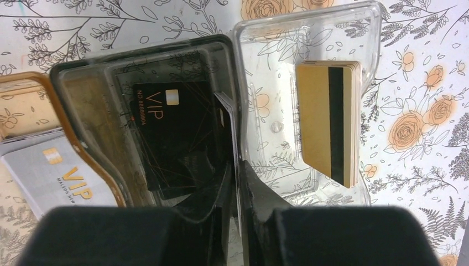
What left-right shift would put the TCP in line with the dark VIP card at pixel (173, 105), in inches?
Left: 1.7 inches.
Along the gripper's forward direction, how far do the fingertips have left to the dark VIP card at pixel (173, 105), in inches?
Around 1.7 inches.
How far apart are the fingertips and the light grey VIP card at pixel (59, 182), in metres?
Around 0.132 metres.
